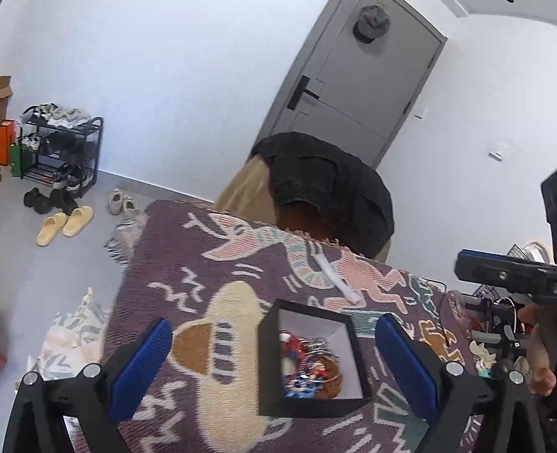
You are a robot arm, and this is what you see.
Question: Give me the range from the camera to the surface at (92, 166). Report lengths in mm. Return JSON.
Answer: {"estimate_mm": 1399}

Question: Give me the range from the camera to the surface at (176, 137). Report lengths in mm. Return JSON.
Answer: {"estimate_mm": 1495}

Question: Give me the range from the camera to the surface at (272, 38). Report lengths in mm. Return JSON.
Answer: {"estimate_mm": 1220}

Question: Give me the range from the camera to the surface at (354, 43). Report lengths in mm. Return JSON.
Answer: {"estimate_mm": 1267}

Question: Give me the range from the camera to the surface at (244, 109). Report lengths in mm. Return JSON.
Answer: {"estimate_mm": 1468}

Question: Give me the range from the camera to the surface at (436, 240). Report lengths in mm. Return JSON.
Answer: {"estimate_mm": 1164}

